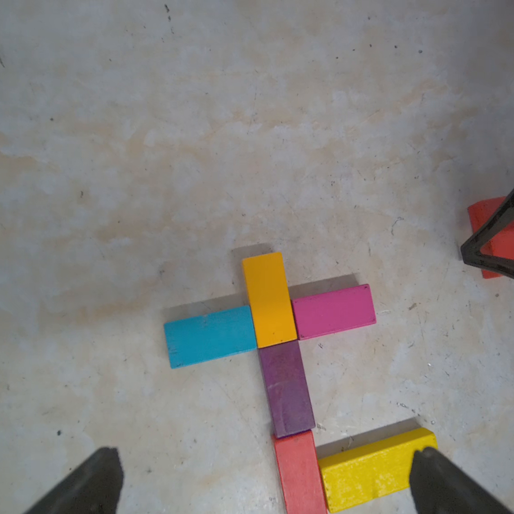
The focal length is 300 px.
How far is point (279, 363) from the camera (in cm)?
21.0
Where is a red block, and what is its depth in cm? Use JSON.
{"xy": [293, 448], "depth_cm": 20.6}
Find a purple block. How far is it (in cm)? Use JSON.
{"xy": [284, 377], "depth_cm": 20.9}
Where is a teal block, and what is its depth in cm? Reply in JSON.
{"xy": [212, 336], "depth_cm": 20.5}
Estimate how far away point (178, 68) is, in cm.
23.2
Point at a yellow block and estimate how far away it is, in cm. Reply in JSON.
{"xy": [365, 473], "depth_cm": 21.1}
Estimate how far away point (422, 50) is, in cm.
26.3
